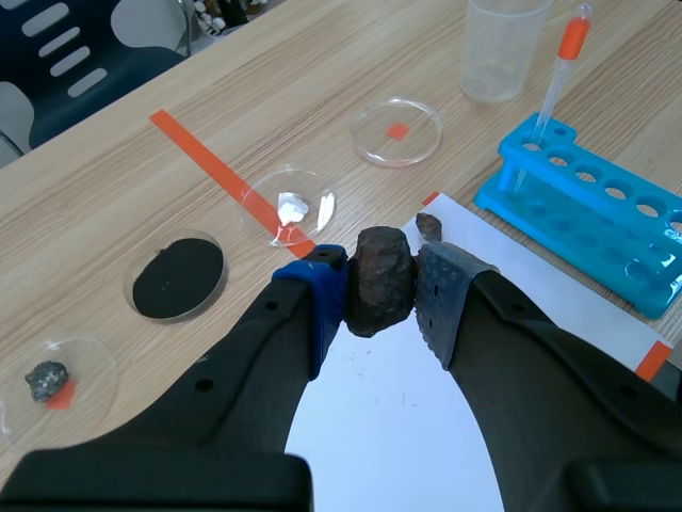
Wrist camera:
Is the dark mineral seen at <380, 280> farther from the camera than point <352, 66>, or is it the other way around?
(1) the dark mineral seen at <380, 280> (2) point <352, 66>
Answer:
2
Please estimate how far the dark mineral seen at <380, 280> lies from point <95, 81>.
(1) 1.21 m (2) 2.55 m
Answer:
1
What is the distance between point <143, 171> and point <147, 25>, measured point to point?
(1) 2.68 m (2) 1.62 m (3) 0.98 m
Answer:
3
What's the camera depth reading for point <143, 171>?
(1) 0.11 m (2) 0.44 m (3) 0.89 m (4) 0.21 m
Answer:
2
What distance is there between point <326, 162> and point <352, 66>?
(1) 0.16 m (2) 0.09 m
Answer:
1
